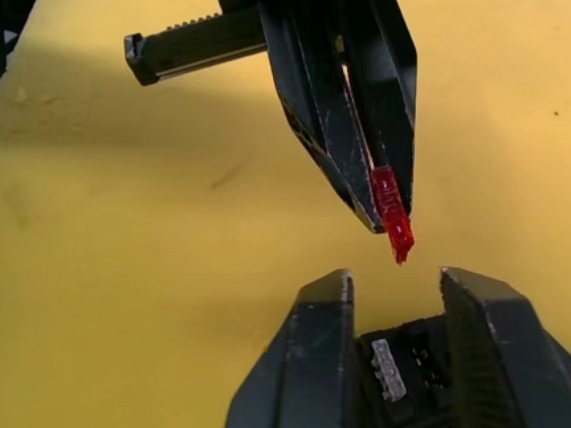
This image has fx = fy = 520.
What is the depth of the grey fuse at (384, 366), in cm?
15.4
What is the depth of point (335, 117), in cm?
12.5
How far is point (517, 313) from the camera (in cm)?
7.6
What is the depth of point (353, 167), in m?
0.12
